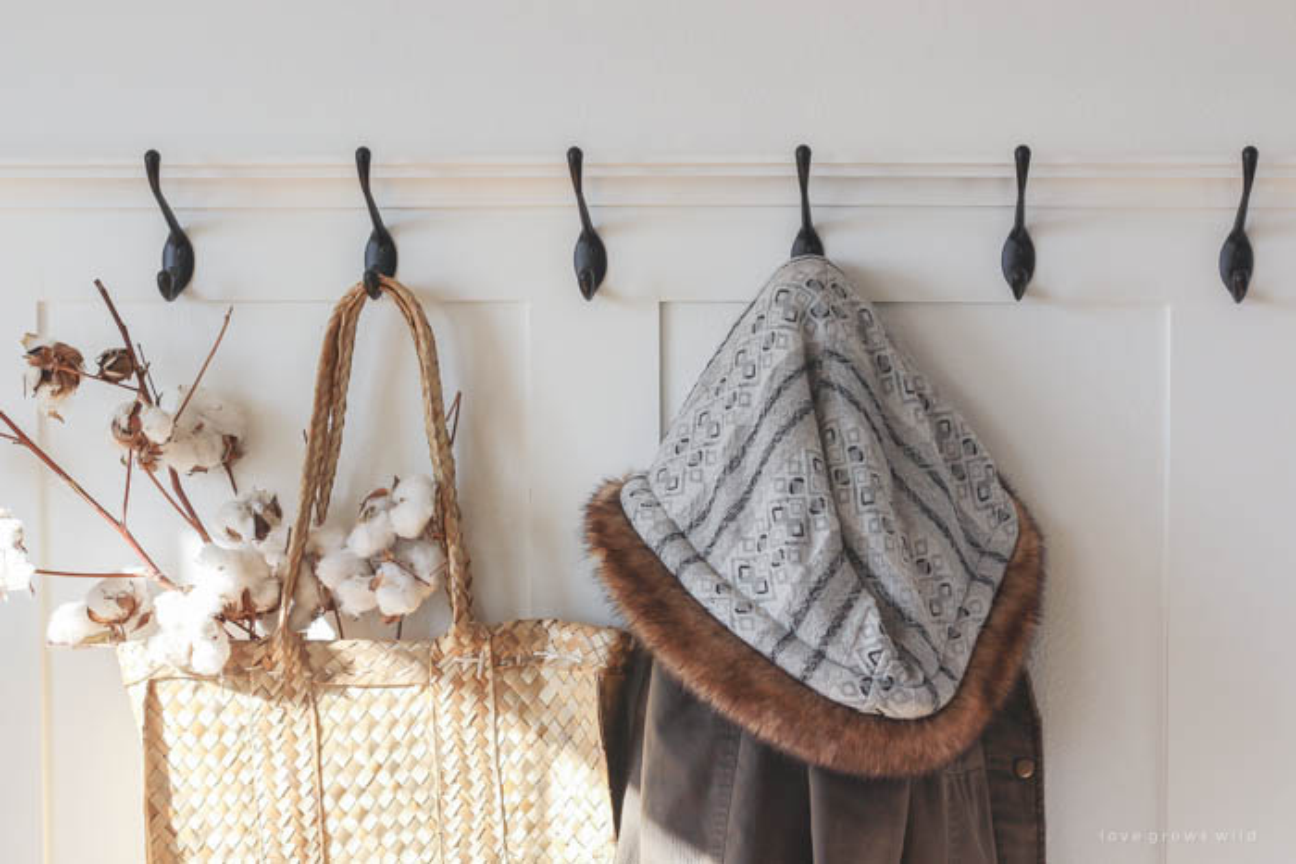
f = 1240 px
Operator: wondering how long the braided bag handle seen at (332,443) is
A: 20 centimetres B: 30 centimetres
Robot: B
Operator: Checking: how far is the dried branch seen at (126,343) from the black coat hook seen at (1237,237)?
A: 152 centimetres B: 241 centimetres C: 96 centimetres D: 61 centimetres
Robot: C
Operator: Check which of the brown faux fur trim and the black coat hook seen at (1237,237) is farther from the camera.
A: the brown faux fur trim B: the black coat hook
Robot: B
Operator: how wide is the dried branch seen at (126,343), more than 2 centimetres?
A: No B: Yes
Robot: A
